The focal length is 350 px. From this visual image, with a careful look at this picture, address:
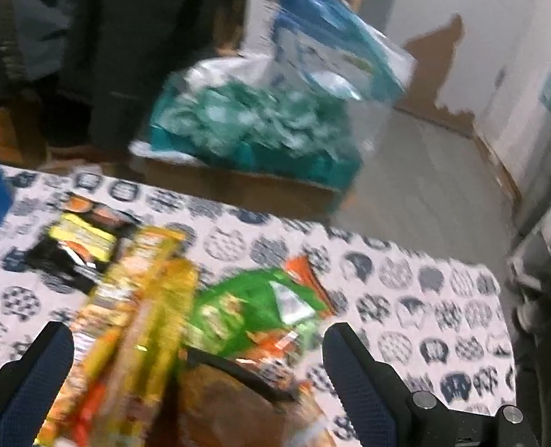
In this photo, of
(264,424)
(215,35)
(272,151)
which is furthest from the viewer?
(215,35)

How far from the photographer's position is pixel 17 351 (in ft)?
0.78

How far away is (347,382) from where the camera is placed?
0.310 ft

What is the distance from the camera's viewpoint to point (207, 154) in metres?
0.53

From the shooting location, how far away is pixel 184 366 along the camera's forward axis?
0.694 feet

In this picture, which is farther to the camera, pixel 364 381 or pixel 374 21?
pixel 374 21

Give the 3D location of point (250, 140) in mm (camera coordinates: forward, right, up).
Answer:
(505, -34, 123)

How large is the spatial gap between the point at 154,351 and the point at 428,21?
166.2 centimetres

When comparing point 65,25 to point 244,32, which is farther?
point 244,32

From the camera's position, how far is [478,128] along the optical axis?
64.52 inches

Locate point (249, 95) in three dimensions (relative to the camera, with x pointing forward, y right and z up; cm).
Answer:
(51.0, -3.4, 19.6)

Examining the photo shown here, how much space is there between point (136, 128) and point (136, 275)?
1.060 ft

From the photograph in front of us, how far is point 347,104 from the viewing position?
1.548 ft

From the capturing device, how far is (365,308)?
375mm

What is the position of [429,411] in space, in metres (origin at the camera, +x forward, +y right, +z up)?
(0.071, 0.040, -0.044)

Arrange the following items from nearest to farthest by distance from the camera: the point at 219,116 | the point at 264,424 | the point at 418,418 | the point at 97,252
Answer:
the point at 418,418 → the point at 264,424 → the point at 97,252 → the point at 219,116

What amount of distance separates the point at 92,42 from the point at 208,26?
0.23 m

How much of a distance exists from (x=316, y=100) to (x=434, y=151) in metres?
1.19

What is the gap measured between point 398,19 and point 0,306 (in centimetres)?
168.4

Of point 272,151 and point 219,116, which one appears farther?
point 272,151

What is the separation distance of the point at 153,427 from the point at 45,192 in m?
0.31

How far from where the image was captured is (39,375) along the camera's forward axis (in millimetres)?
70

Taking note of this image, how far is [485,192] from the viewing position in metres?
1.35
